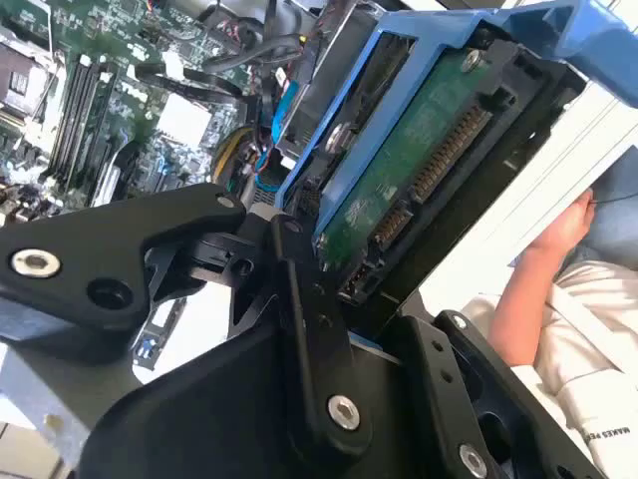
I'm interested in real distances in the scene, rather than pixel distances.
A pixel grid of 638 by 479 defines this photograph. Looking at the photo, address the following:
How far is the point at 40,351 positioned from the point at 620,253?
0.919 meters

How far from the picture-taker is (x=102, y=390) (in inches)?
2.45

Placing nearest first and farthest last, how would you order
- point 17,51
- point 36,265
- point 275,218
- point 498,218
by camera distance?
point 36,265 → point 275,218 → point 17,51 → point 498,218

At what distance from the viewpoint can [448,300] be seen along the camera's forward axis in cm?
57.7

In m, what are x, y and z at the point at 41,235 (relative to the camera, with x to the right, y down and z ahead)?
(-0.049, -0.001, 0.069)

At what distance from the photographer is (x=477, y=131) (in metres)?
0.086

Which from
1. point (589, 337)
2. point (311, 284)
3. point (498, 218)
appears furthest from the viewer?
point (589, 337)

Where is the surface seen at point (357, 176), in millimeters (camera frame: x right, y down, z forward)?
(12, -19, 118)

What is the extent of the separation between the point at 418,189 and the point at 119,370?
7.3cm

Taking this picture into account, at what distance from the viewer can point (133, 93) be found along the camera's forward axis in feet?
1.298

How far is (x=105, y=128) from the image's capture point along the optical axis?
41.2 cm

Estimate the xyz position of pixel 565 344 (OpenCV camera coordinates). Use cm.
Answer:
(41.0, 17.6, 64.7)

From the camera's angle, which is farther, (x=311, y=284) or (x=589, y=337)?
(x=589, y=337)

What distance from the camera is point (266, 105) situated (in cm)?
30.7

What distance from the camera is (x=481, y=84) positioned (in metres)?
0.084

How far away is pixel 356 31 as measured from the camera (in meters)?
0.255

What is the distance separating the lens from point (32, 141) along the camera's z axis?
1.374 feet

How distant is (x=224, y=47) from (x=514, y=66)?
354mm

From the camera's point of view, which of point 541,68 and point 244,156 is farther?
point 244,156

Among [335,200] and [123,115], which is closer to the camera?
[335,200]

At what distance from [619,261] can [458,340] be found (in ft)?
2.724

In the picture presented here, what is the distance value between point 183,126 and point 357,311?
360 mm

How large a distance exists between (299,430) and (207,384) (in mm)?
17
